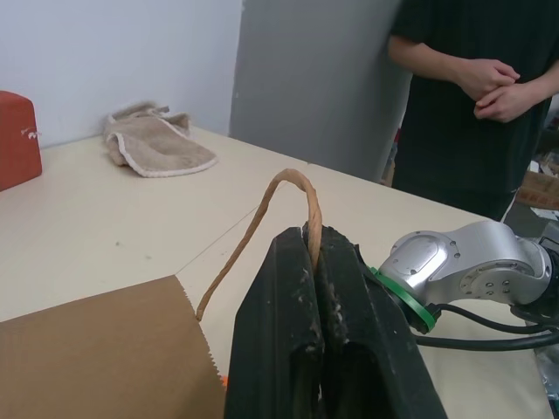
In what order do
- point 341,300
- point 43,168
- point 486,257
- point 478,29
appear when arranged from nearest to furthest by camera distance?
point 341,300 → point 486,257 → point 43,168 → point 478,29

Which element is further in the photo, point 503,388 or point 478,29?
point 478,29

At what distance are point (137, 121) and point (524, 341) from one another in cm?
68.7

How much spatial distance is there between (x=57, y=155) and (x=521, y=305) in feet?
2.27

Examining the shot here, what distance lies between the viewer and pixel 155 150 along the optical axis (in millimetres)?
659

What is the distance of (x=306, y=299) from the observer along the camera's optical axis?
62mm

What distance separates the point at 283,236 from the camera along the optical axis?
8.1 centimetres

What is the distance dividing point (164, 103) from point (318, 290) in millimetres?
851

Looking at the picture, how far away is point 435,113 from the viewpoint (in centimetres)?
88.4

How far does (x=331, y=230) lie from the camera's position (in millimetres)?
85

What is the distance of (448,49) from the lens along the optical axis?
2.748 feet

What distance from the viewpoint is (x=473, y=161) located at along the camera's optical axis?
89.0 centimetres

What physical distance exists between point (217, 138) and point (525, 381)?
2.306 feet

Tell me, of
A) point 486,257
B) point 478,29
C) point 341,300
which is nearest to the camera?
point 341,300

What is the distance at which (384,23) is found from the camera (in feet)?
2.97

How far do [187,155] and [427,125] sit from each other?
2.040 feet

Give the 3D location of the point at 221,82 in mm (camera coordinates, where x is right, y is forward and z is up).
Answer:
(-182, 997, 374)

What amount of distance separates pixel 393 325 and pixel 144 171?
0.57m

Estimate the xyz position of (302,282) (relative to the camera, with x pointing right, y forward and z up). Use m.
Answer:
(0.004, 0.065, -0.014)

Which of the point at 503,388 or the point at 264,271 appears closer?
the point at 264,271

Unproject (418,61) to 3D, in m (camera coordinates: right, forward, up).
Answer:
(0.338, 0.858, 0.375)

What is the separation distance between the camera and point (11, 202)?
457 millimetres

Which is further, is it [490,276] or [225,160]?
[225,160]
